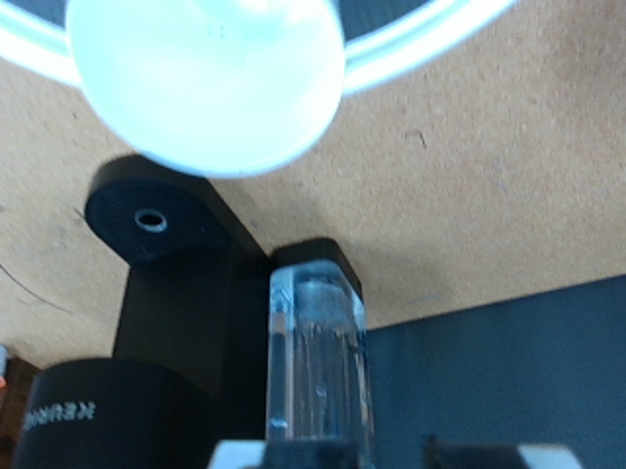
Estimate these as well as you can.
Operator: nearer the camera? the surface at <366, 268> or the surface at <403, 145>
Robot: Weighing the surface at <366, 268> against the surface at <403, 145> for camera distance, the nearer is the surface at <403, 145>.
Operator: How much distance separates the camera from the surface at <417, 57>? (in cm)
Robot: Measured from the camera, the surface at <417, 57> is 23.8 centimetres away.
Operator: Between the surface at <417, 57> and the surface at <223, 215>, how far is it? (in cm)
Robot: The Euclidean distance from the surface at <223, 215> to the surface at <417, 57> measures 36.4 centimetres.
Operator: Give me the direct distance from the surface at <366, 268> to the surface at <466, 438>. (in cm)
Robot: From the surface at <366, 268> to the surface at <466, 438> it is 21.8 centimetres.
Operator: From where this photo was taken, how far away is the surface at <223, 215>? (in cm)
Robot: The surface at <223, 215> appears at a camera distance of 57.3 centimetres.
